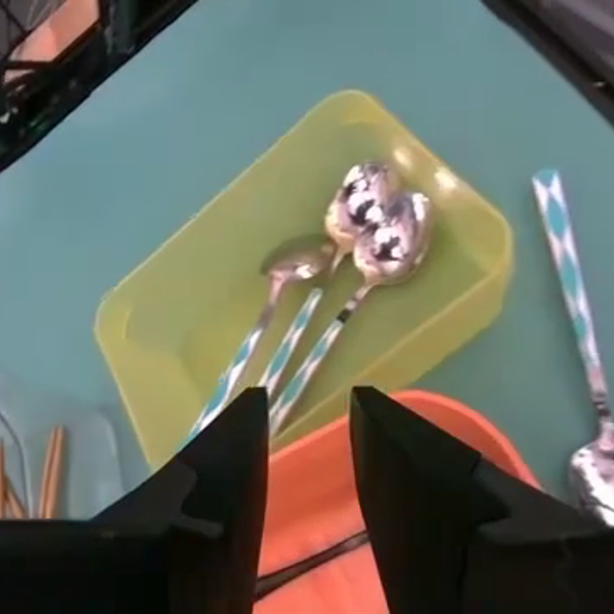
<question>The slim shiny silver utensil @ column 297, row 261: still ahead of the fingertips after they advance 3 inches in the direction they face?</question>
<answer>yes</answer>
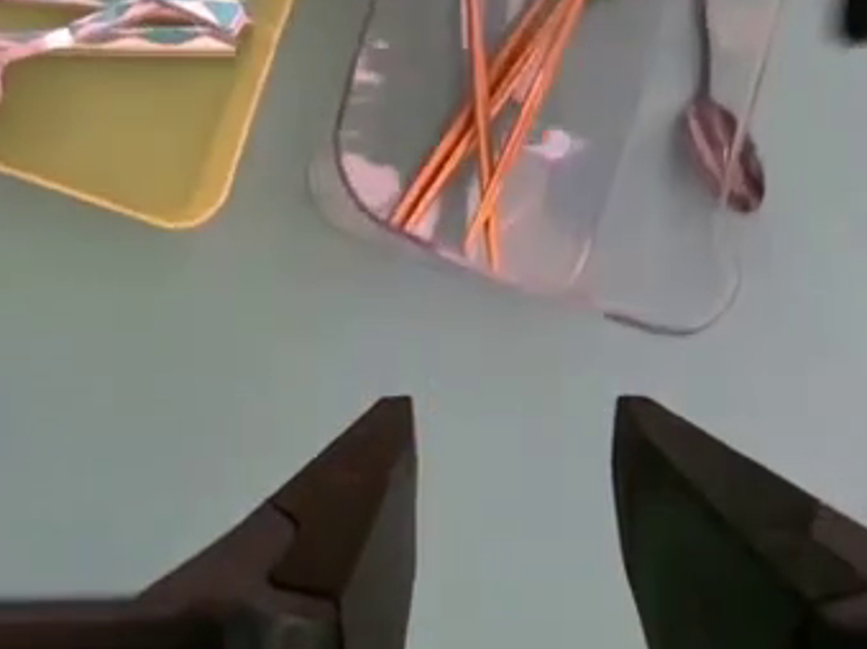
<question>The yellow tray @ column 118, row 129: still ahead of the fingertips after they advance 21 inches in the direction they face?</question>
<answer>no</answer>
